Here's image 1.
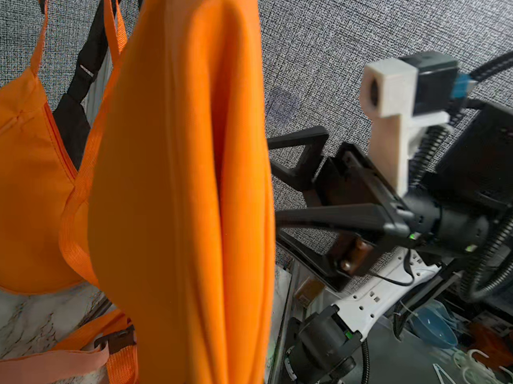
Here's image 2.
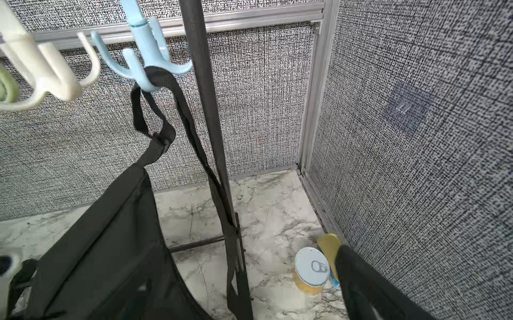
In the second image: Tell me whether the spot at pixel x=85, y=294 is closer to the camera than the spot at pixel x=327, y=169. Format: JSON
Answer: {"value": true}
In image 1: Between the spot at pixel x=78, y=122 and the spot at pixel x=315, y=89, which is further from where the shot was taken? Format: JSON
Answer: {"value": "spot at pixel x=315, y=89"}
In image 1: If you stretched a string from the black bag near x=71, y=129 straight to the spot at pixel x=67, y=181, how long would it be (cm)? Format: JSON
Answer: {"value_cm": 6.4}
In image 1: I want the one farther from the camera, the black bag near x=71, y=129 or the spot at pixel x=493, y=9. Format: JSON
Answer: {"value": "spot at pixel x=493, y=9"}
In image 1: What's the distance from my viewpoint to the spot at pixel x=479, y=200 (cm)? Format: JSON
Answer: {"value_cm": 23.2}
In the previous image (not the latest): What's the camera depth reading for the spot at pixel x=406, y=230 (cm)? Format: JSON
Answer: {"value_cm": 18.1}
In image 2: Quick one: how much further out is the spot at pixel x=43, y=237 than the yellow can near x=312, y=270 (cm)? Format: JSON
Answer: {"value_cm": 17.7}
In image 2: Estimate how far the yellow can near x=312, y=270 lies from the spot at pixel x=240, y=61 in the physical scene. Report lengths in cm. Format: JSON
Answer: {"value_cm": 50.5}
